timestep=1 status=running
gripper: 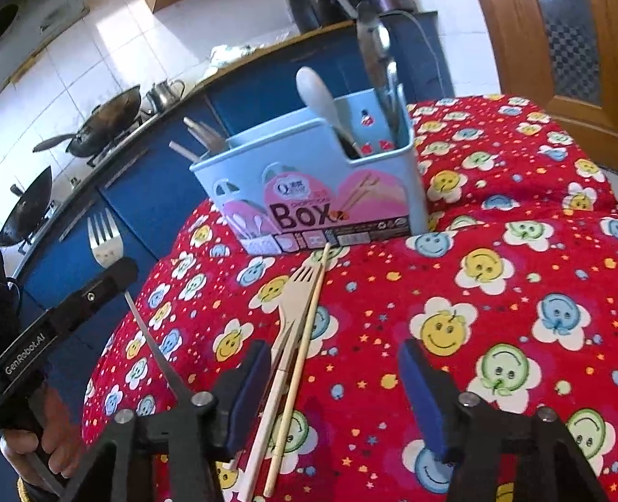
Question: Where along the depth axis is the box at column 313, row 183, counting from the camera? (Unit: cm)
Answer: 20.5

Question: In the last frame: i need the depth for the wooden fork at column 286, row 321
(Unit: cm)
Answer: 19.6

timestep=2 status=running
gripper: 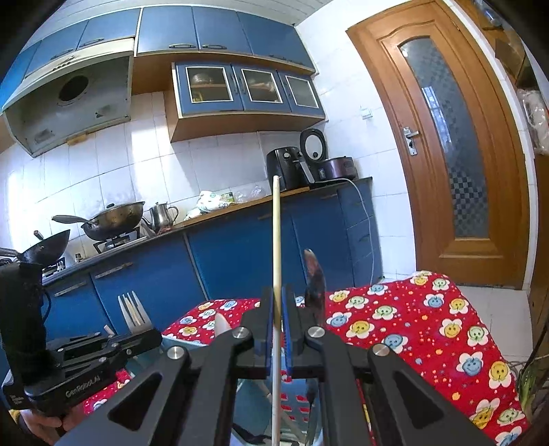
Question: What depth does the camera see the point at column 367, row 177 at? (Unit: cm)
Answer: 129.2

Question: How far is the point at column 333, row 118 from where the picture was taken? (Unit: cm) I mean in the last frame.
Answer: 137.3

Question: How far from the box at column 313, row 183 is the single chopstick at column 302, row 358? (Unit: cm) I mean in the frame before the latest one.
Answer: 12.3

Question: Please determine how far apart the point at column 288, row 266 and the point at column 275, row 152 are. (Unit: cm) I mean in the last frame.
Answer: 67.2

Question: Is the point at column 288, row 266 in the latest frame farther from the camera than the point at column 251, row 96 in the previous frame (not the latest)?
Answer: Yes

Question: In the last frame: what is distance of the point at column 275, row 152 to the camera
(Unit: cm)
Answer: 116.8

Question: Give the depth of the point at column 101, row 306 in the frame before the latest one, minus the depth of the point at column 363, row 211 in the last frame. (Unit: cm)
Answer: -115.1

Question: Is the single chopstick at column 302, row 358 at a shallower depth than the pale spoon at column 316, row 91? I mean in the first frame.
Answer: Yes

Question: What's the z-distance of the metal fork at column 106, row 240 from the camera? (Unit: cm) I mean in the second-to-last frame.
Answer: 15.8

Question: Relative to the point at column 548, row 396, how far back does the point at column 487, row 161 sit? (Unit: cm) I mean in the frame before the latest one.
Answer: 14.3

